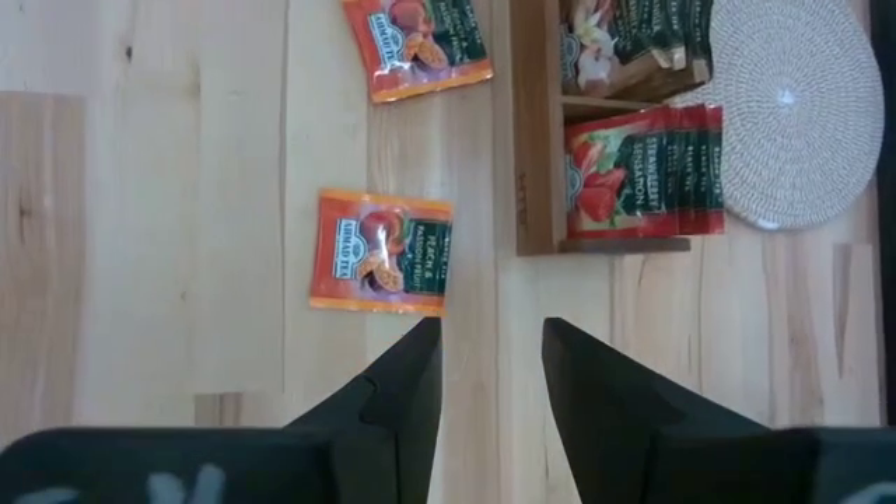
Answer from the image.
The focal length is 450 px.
Ignoring sideways offset, the tray near (529,167) is ahead of the fingertips along the approach axis by 6 in.
For the fingertips to be even with the sachet near (381,251), the arm must advance 6 in.
To line up on the tray near (529,167), the camera view shows the gripper should go up.
The off-center distance of the sachet near (381,251) from the gripper centerline is 2 in left.
